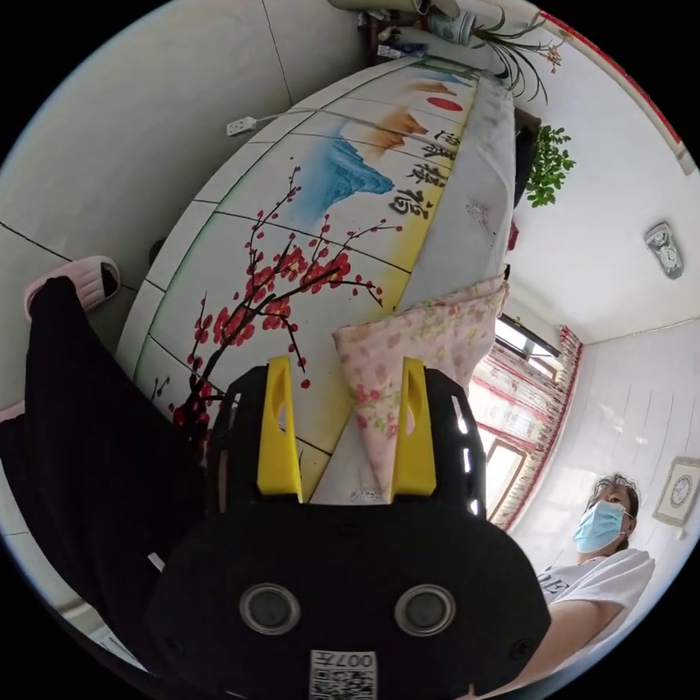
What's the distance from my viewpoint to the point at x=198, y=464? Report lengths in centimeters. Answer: 20.7
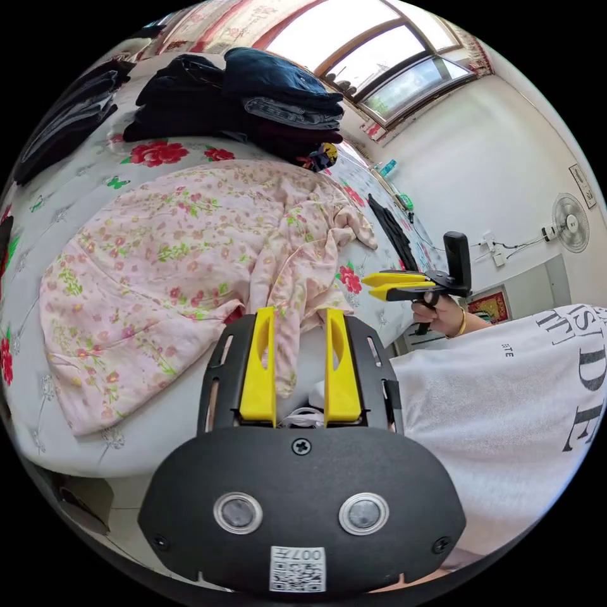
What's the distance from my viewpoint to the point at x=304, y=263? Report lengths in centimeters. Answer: 30.5
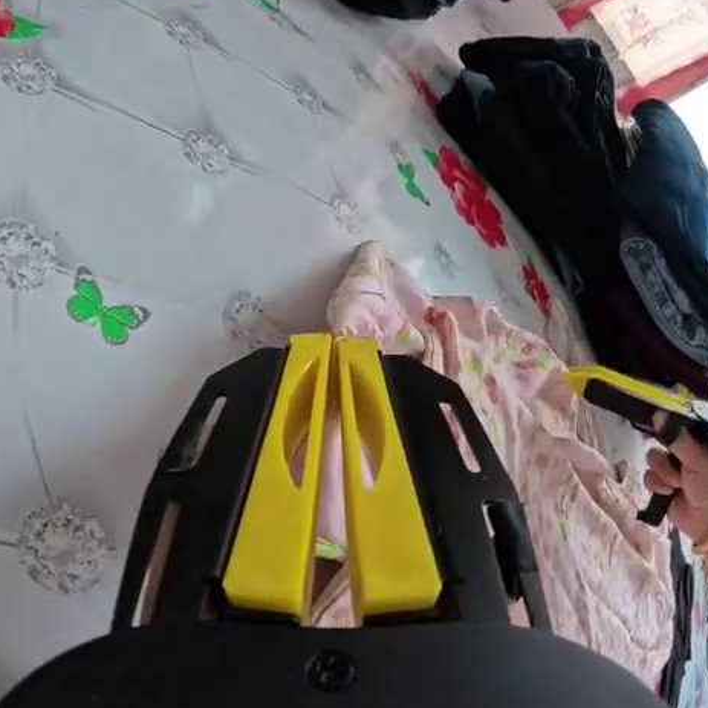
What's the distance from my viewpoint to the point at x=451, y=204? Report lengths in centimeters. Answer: 43.9
